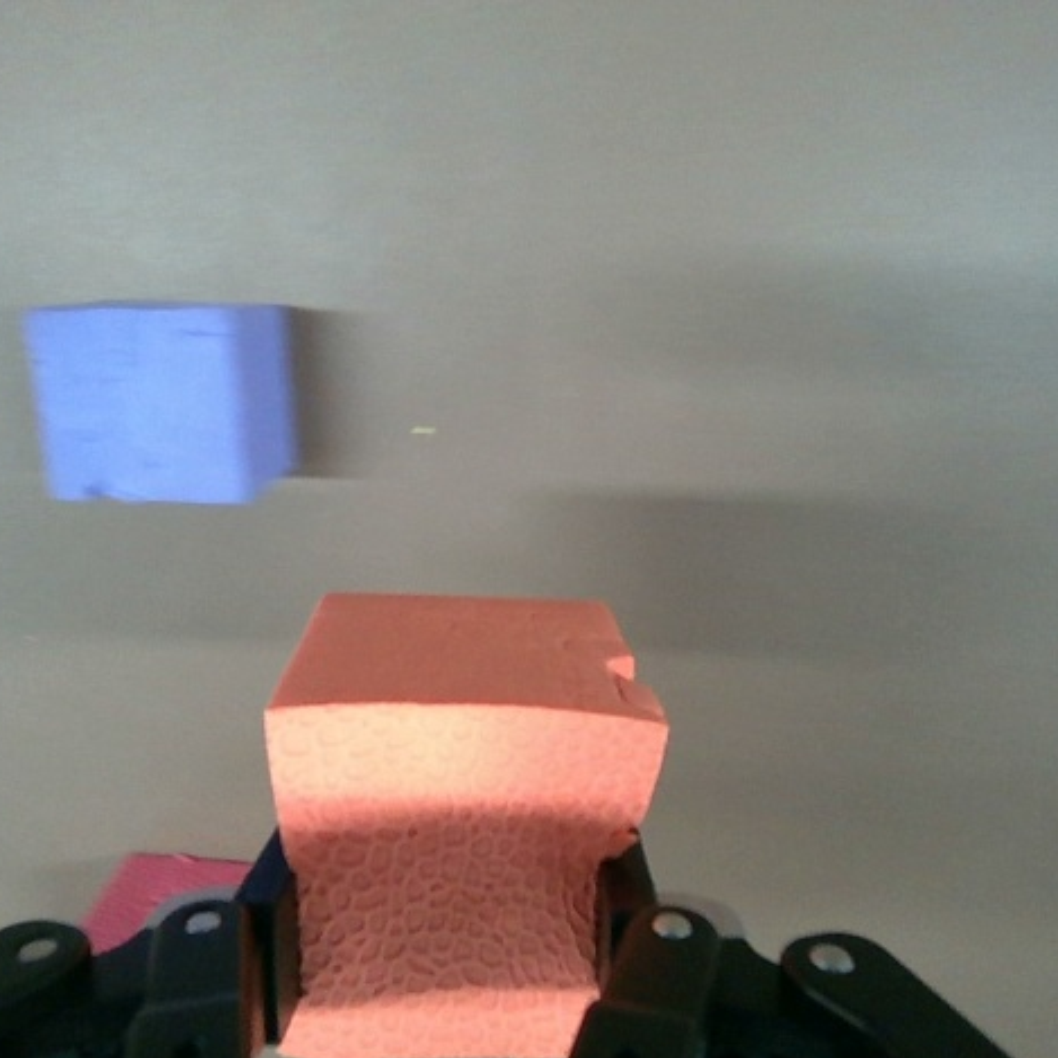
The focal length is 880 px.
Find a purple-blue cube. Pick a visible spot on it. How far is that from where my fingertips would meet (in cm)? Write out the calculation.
Where the fingertips would meet: pixel (459, 881), depth ≈ 16.4 cm
Purple-blue cube: pixel (156, 404), depth ≈ 26.1 cm
Ahead = object depth − fingertip depth = 26.1 − 16.4 = 9.7 cm
Right of the fingertips ≈ -9.7 cm
Down from the fingertips ≈ -10.6 cm
Total distance = √(ahead² + right² + down²) = √(9.7² + (-9.7)² + (-10.6)²) = 17.3 cm
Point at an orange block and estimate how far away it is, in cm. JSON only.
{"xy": [463, 770], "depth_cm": 13.1}
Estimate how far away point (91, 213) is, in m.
0.299
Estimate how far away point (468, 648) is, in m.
0.153
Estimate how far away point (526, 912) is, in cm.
13.6
